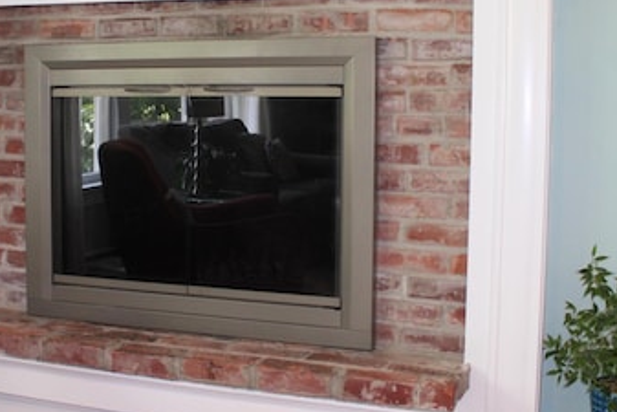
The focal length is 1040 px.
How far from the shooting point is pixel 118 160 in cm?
314

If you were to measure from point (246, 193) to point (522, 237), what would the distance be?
79 cm

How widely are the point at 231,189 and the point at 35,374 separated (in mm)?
787

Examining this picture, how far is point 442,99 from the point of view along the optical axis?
2798 millimetres

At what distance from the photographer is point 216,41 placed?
9.63 feet

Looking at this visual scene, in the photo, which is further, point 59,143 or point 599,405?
point 59,143

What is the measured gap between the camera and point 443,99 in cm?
280

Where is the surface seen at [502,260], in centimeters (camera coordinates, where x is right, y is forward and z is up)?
(50, 274, -14)

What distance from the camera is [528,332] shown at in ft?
8.98

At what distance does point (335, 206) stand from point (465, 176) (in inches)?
14.3

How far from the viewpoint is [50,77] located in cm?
317

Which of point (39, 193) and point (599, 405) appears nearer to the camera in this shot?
point (599, 405)

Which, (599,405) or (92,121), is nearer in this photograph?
(599,405)

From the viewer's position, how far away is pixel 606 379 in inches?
106

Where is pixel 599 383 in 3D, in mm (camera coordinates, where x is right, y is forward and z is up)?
(723, 2657, -441)

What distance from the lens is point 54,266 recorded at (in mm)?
3228

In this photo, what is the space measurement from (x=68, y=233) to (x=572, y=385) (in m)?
1.56

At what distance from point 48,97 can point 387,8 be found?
3.61ft

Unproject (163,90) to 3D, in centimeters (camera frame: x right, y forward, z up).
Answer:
(-43, 304, 34)

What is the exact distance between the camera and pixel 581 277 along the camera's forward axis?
2.82m

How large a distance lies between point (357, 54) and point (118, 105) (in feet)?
2.57
